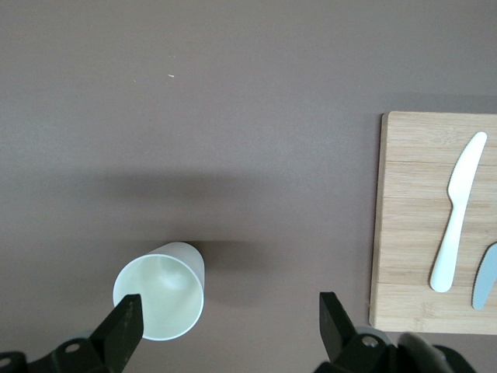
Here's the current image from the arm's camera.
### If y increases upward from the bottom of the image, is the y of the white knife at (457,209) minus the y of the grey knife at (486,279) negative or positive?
positive

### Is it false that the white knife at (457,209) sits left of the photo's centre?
yes

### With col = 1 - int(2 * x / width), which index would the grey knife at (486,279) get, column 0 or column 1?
column 0

